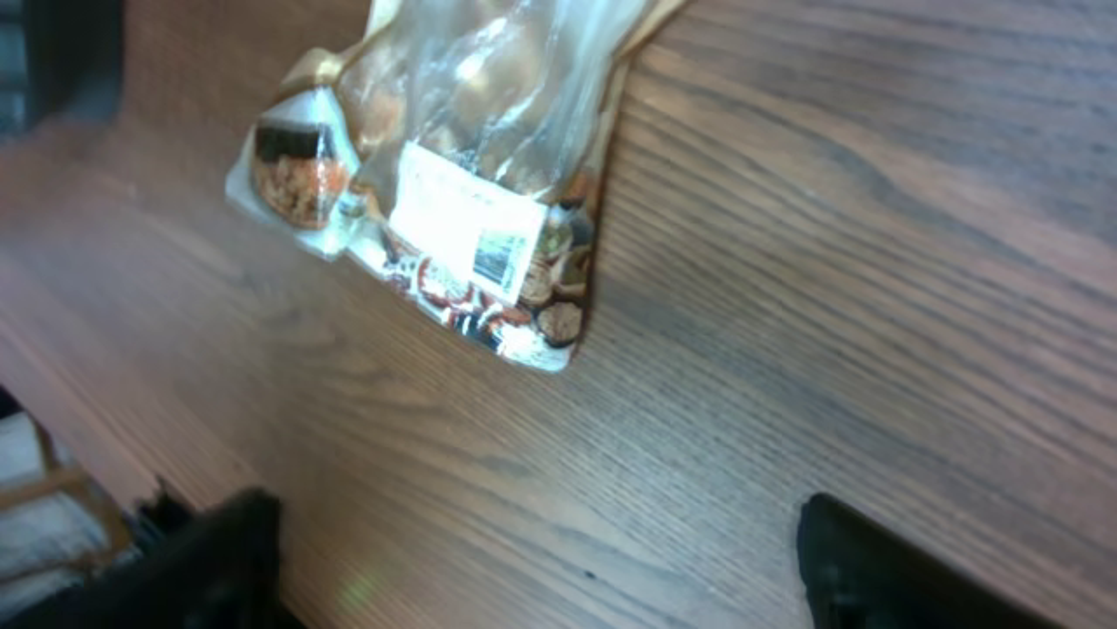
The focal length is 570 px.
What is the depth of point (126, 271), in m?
0.355
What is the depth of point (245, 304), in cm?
30.4
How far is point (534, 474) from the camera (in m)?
0.236
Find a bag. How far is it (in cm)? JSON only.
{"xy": [424, 156], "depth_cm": 17.1}
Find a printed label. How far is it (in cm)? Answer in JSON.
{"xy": [463, 219], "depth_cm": 17.3}
